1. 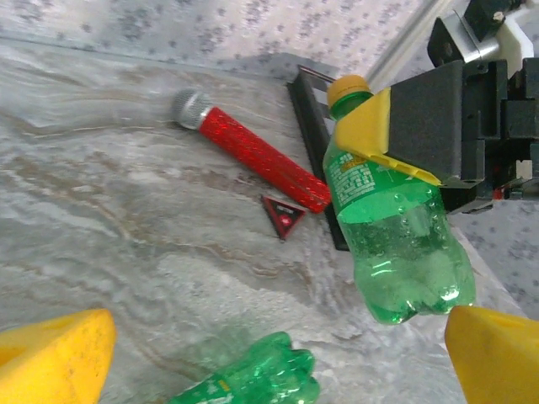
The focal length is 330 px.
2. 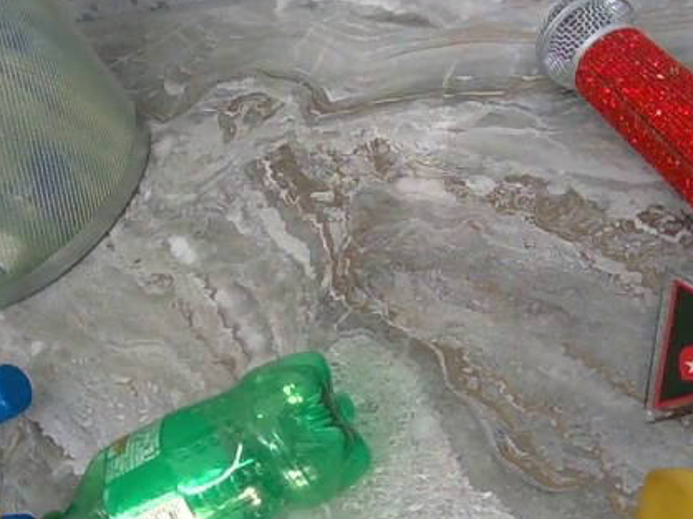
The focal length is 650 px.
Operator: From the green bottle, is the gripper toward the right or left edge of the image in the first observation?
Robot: left
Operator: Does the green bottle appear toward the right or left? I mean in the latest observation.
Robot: left
